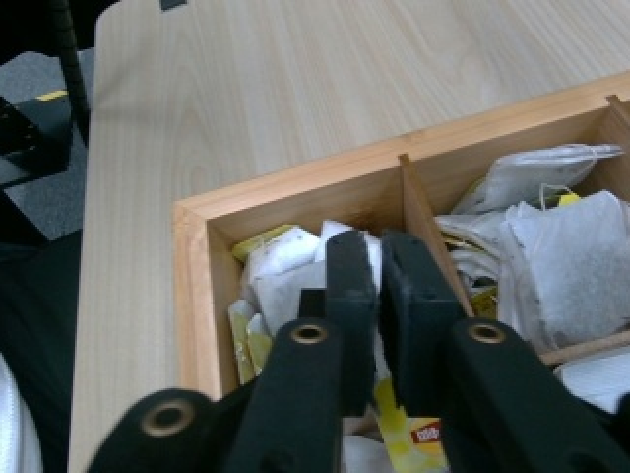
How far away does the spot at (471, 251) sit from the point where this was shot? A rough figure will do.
about 5 inches

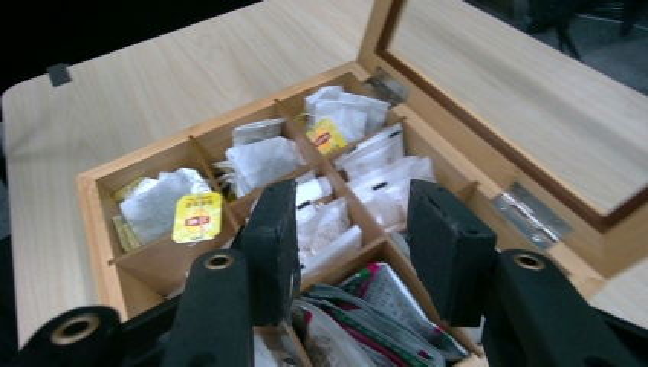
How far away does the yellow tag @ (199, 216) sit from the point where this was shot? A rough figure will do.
about 8 inches

